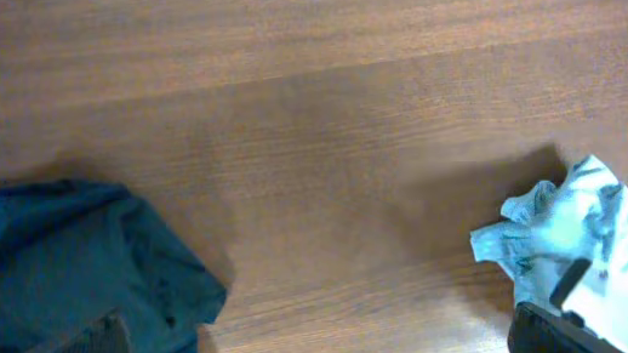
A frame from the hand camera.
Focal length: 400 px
Q1. the depth at the spot at pixel (221, 84), in cm?
A1. 44.5 centimeters

Q2. the depth at the spot at pixel (480, 22), in cm?
A2. 46.7 centimeters

Q3. the depth at the spot at pixel (480, 172), in cm?
A3. 44.3 centimeters

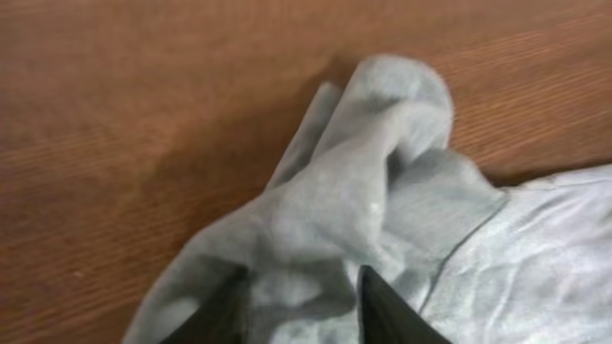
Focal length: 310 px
Q4. the depth at the spot at pixel (513, 36), in cm?
A4. 17.2 centimeters

Q5. the depth at the spot at pixel (485, 262), in cm?
A5. 13.1 centimeters

Q6. the depth at the spot at pixel (331, 219), in cm?
A6. 9.5 centimeters

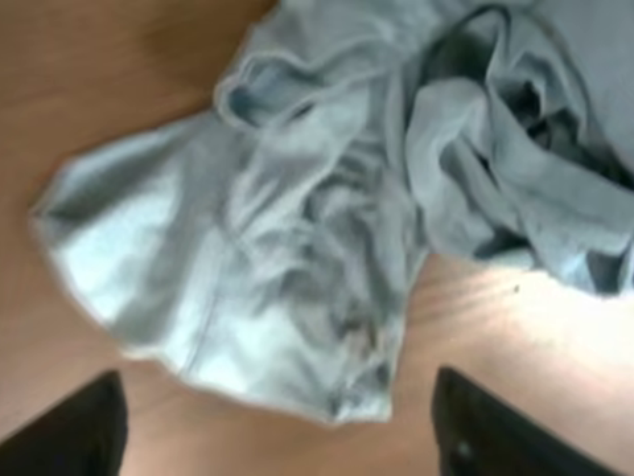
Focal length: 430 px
Q7. the depth at the spot at pixel (522, 381), in cm?
A7. 29.3 centimeters

Q8. the depth at the spot at pixel (544, 115), in cm?
A8. 24.8 centimeters

Q9. the depth at the spot at pixel (318, 364), in cm?
A9. 25.8 centimeters

